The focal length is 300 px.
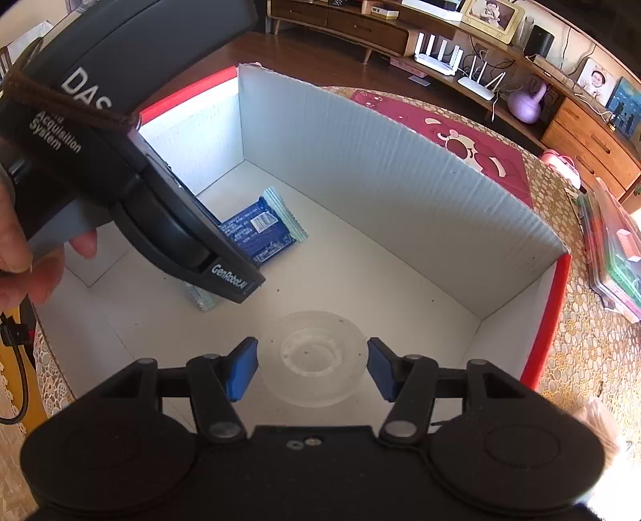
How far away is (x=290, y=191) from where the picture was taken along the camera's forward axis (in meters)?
0.27

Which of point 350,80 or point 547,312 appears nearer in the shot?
point 547,312

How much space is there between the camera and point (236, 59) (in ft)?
4.91

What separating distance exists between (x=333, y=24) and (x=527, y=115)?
1241 millimetres

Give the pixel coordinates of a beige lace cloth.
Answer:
[580, 341]

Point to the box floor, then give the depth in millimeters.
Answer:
(360, 280), 230 millimeters

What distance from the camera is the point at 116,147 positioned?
6.1cm

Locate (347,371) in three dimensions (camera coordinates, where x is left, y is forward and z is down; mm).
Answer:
(-15, 137, 47)

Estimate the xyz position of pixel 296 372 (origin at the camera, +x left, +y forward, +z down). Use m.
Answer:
(0.008, 0.135, 0.046)

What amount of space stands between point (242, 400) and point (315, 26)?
2117 millimetres

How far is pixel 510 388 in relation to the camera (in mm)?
68

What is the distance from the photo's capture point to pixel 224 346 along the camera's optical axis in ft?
0.65

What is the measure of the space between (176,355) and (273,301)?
8.2cm

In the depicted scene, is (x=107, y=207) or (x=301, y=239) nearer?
(x=107, y=207)

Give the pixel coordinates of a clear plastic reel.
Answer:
[316, 356]

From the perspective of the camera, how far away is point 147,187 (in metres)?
0.07

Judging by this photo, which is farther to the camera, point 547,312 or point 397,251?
point 397,251

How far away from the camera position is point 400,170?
18.2 centimetres

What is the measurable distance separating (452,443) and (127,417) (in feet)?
0.23

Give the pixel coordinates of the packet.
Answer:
(256, 228)

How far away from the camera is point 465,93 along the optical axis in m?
1.17
